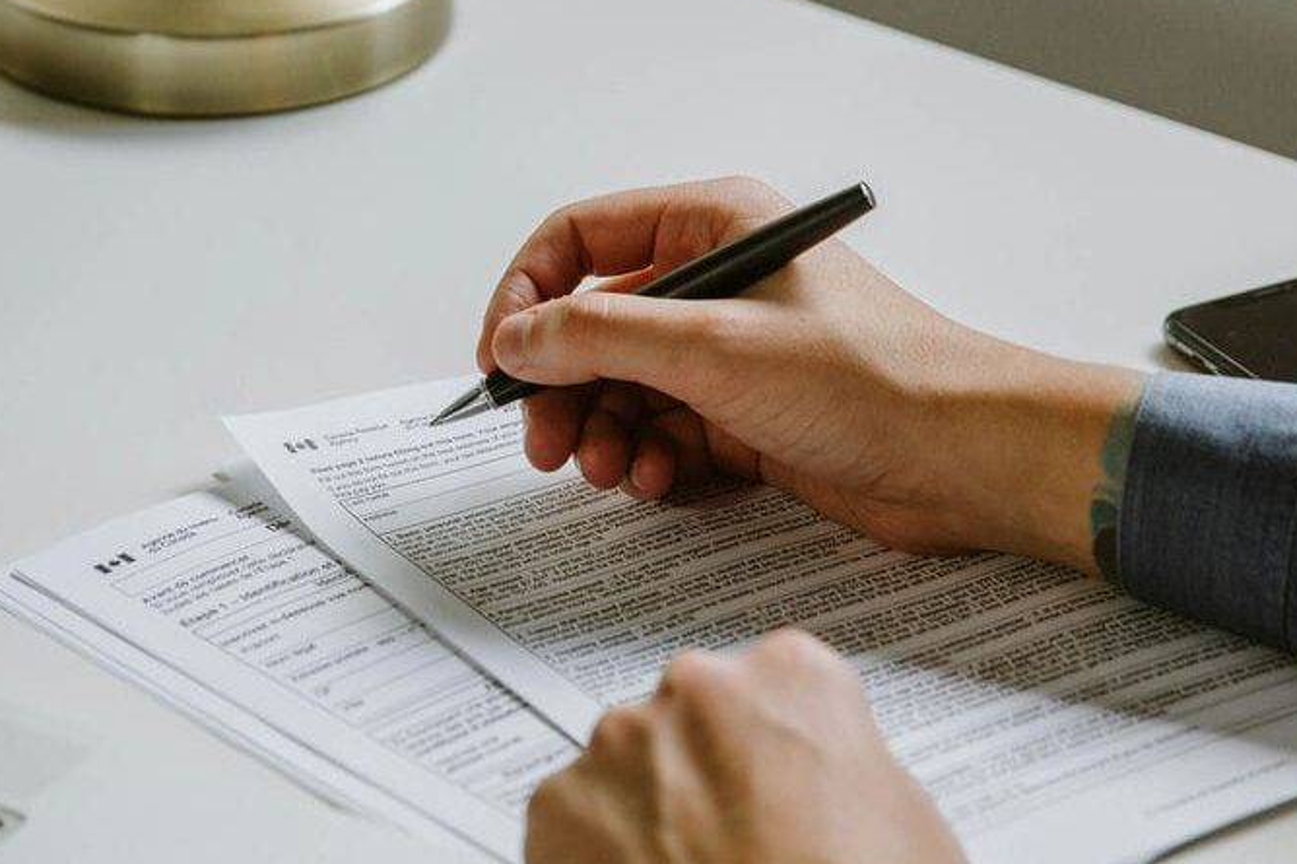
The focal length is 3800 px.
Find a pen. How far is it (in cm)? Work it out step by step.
Pixel: (703, 284)
Edge pixels: (430, 424), (866, 191)
Span in the image = √((866 - 430)² + (424 - 191)²) = 494 px
True span ≈ 13.3 cm
Depth = focal length × true span / span in the image = 3800 × 13.3 / 494 = 102.3 cm
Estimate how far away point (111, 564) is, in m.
0.977
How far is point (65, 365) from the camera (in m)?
1.077
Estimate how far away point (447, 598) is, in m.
0.963
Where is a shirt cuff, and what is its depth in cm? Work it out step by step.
Pixel: (1218, 498)
Edge pixels: (1204, 620), (1233, 377)
Span in the image = √((1233 - 1204)² + (620 - 377)²) = 245 px
True span ≈ 6.1 cm
Depth = focal length × true span / span in the image = 3800 × 6.1 / 245 = 94.6 cm
